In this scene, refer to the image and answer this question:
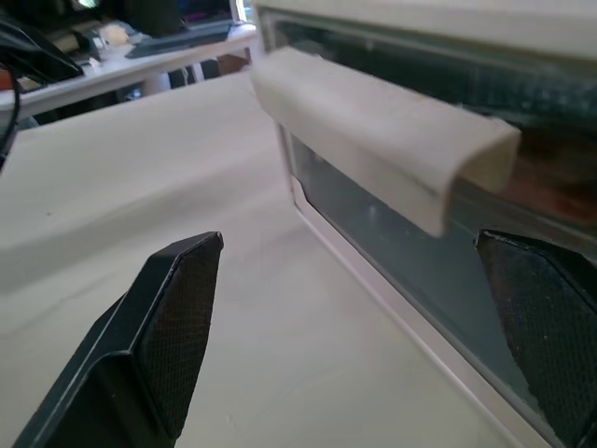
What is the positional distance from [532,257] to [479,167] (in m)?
0.028

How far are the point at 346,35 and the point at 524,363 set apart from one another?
0.134 metres

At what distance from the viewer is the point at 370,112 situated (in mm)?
118

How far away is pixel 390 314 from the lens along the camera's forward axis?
0.239 m

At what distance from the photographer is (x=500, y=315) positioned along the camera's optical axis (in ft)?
0.292

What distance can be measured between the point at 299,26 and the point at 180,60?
0.958m

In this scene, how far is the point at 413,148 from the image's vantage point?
0.327ft

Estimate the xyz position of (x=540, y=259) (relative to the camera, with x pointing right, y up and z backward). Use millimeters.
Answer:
(50, -7, -74)

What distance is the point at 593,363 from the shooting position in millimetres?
61

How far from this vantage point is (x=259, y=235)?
328mm

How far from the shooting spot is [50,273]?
329mm

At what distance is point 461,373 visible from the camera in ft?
0.631

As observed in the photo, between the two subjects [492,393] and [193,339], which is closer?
[193,339]

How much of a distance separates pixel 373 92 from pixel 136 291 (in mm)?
101

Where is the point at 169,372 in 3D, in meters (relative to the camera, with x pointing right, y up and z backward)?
(-0.023, -0.027, -0.066)

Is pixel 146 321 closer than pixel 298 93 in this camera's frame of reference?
Yes

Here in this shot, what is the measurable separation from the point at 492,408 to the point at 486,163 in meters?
0.143

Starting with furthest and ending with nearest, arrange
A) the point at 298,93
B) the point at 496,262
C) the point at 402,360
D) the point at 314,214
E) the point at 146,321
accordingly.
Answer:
1. the point at 314,214
2. the point at 402,360
3. the point at 298,93
4. the point at 496,262
5. the point at 146,321

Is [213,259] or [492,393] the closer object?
[213,259]

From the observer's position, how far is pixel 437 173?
9.3 cm

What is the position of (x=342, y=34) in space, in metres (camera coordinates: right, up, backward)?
(0.021, 0.080, -0.154)

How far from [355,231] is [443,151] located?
0.157 metres

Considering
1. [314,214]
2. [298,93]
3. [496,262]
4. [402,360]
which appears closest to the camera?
[496,262]
